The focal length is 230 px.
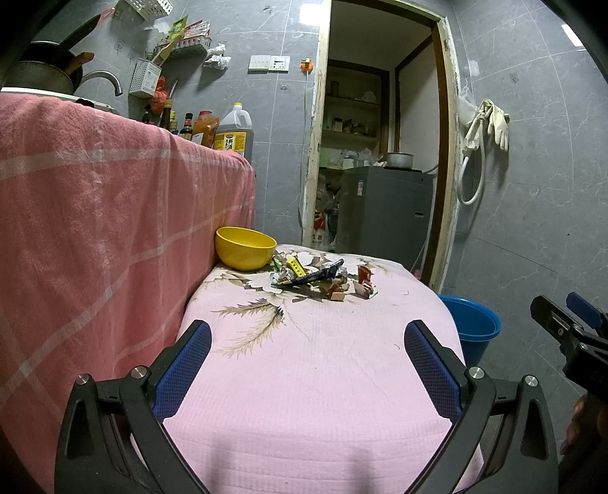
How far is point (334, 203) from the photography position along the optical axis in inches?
72.59

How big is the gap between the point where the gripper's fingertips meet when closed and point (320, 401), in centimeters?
12.4

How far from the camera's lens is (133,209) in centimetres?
16.3

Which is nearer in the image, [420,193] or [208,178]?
[208,178]

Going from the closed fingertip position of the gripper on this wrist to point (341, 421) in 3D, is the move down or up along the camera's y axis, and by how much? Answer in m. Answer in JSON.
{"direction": "down", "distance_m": 0.115}

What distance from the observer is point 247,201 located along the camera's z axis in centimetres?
68.6

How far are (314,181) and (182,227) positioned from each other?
716 millimetres

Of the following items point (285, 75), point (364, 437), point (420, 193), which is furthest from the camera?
point (420, 193)

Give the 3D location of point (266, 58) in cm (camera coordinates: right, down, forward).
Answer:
(-16.8, -84.7, 72.4)

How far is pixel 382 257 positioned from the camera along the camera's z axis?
1.423 meters

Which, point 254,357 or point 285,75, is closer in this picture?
point 254,357

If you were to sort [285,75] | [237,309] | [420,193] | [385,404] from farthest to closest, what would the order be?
1. [420,193]
2. [285,75]
3. [237,309]
4. [385,404]

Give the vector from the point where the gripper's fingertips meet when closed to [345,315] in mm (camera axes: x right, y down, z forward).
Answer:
(61, 55, 209)

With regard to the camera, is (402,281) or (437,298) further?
(402,281)

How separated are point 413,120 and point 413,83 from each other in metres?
0.369

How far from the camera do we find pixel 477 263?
916 millimetres

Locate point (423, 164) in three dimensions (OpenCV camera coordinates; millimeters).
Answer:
(876, -672, 1471)

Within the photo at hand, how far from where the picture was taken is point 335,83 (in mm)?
1858

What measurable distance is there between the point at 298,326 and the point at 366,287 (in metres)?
0.169

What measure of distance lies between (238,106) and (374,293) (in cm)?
76.3

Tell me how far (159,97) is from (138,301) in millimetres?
978

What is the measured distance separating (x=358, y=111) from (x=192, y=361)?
246.5 cm

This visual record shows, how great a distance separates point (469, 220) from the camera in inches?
38.58

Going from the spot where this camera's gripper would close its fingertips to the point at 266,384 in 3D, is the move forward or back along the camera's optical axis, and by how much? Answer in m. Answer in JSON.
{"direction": "forward", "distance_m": 0.080}

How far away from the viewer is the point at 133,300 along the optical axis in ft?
0.624

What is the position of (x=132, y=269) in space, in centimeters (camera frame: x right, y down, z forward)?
(-17.1, 1.3, 18.5)

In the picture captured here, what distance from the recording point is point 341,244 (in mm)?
1732
